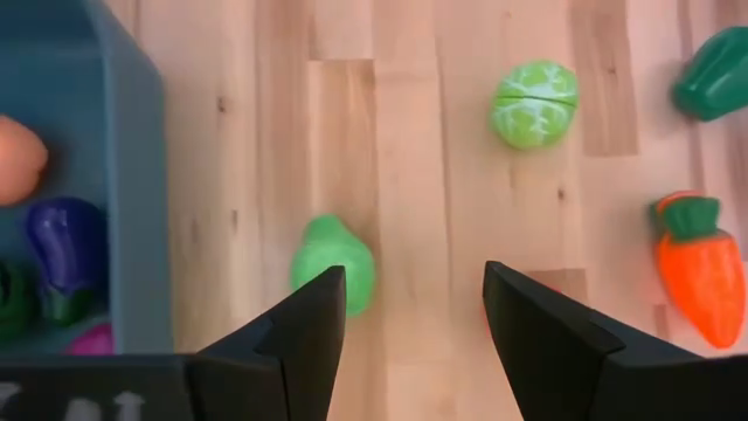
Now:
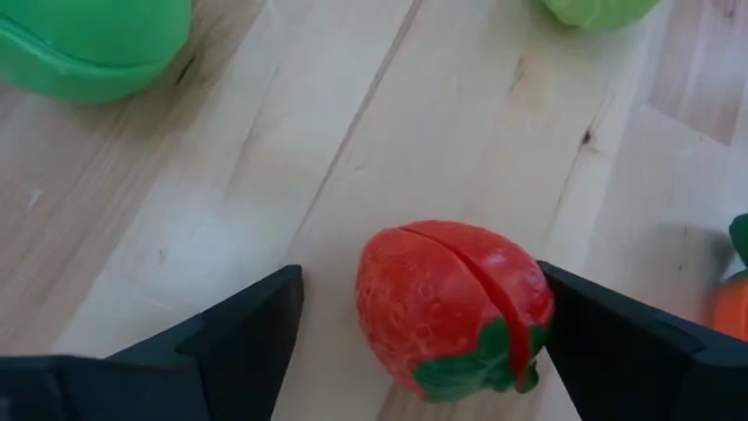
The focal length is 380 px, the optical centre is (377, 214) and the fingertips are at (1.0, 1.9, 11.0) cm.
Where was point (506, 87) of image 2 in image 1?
[508, 185]
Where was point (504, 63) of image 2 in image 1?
[502, 174]
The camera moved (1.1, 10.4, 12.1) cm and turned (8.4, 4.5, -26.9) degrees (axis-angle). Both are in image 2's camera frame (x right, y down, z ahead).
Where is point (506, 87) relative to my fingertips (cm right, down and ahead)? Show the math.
Same point in image 1: (508, 185)
Lens distortion: small
With the camera's turn undone = (508, 185) rotated by (-8.4, -4.5, 26.9) degrees = (464, 294)
Shift in y = 294 - 87 = 207 px
Pixels from centre = 294 - 214 = 80 px
Depth = (focal length * move down - pixels from centre * move ahead) / shift = (380 * 10.4 - 80 * 12.1) / 207 = (3952 - 968) / 207 = 2984 / 207 = 14.4 cm
Right of the camera = (x - centre x) * depth / focal length = (506 - 377) * 14.4 / 380 = 4.9 cm
Down from the camera = (y - centre y) * depth / focal length = (87 - 214) * 14.4 / 380 = -4.8 cm
From the fingertips = (right, down, depth) - fingertips = (4.9, -4.8, 14.4) - (1.0, 1.9, 11.0) = (3.9, -6.7, 3.4) cm
Between the fingers? no
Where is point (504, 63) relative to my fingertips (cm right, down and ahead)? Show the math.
Same point in image 1: (502, 174)
Lens distortion: small
With the camera's turn undone = (502, 174) rotated by (-8.4, -4.5, 26.9) degrees = (463, 281)
Shift in y = 281 - 63 = 218 px
Pixels from centre = 281 - 214 = 67 px
Depth = (focal length * move down - pixels from centre * move ahead) / shift = (380 * 10.4 - 67 * 12.1) / 218 = (3952 - 810.7) / 218 = 3141.3 / 218 = 14.4 cm
Right of the camera = (x - centre x) * depth / focal length = (504 - 377) * 14.4 / 380 = 4.8 cm
Down from the camera = (y - centre y) * depth / focal length = (63 - 214) * 14.4 / 380 = -5.7 cm
From the fingertips = (right, down, depth) - fingertips = (4.8, -5.7, 14.4) - (1.0, 1.9, 11.0) = (3.8, -7.6, 3.4) cm
Between the fingers? no
